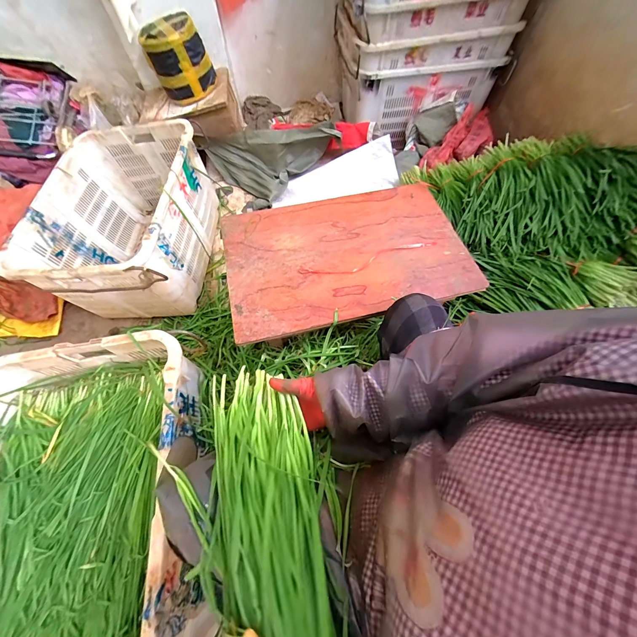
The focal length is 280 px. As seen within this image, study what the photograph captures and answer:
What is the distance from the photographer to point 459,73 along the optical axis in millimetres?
1186

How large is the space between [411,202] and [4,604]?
1241mm

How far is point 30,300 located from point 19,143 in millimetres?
676

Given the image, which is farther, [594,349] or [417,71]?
[417,71]

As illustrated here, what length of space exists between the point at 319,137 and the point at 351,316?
3.417 ft

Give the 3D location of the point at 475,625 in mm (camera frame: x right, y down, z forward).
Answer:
(98, 191, 176)

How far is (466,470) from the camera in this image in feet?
0.820

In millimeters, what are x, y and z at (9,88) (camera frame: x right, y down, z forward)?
(-1411, -1052, 1294)

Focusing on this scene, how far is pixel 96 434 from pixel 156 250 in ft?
1.630

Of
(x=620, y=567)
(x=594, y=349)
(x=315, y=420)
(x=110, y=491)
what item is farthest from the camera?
(x=110, y=491)

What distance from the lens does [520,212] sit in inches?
34.17

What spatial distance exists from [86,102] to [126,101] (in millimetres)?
241

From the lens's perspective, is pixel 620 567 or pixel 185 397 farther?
pixel 185 397

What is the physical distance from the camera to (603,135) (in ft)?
3.084

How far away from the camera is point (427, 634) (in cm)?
18.9

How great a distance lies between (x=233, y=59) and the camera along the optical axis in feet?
5.273

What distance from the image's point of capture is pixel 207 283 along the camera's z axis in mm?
1153

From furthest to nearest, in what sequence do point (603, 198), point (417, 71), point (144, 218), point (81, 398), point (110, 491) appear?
1. point (144, 218)
2. point (417, 71)
3. point (603, 198)
4. point (81, 398)
5. point (110, 491)

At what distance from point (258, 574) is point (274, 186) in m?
1.327

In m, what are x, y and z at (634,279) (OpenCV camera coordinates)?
(0.846, -0.106, 0.759)

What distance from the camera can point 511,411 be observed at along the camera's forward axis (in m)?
0.273

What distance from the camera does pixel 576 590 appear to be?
0.151m
